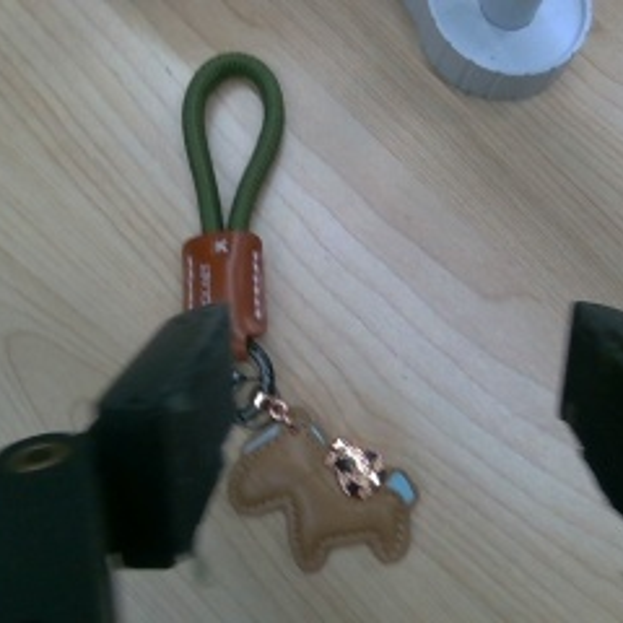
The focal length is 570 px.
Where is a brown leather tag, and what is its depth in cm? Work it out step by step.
Pixel: (224, 255)
Endpoints: (184, 299), (262, 293)
Size in the image = sqrt((262 - 184)^2 + (299 - 293)^2) = 78 px
True size ≈ 2.4 cm
Distance from the camera = focal length * true size / size in the image = 570 * 2.4 / 78 = 17.5 cm
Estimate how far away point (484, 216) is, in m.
0.194
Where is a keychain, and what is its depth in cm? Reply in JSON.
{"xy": [305, 473], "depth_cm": 16.9}
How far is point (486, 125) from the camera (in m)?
0.200
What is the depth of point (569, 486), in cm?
18.1
